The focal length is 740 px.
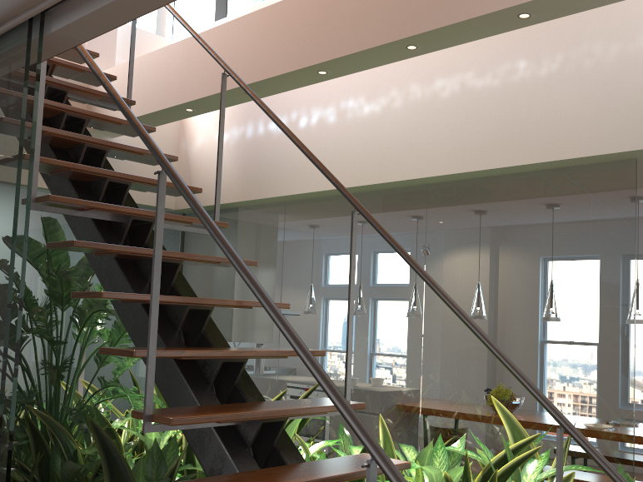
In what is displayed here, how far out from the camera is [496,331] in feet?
12.4

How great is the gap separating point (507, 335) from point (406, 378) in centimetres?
70

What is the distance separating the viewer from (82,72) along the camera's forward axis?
378cm

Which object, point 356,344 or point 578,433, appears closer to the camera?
point 578,433

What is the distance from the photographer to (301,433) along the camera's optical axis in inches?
186

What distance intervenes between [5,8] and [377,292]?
2756 millimetres

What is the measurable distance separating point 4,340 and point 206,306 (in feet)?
2.18

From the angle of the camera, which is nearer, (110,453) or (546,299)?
(110,453)

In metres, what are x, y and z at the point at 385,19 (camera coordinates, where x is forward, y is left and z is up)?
(3.35, -0.29, 1.00)

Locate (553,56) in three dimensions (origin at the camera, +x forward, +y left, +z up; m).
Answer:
(3.58, -1.13, 0.90)

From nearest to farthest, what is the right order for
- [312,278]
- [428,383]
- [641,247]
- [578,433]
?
[578,433], [428,383], [312,278], [641,247]

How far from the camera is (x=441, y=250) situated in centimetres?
410

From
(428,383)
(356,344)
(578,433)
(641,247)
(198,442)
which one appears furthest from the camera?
(641,247)

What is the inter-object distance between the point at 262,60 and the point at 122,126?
0.86m

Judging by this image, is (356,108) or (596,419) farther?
(356,108)

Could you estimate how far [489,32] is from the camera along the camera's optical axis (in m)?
3.15

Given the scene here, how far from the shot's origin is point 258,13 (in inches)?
158

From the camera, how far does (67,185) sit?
9.94 ft

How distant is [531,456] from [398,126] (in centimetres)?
208

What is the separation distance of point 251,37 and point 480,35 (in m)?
1.37

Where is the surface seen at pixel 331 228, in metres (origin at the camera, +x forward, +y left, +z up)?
(4.72, -0.07, 0.08)

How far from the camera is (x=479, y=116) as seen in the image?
384cm

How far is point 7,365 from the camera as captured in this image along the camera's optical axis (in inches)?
85.0
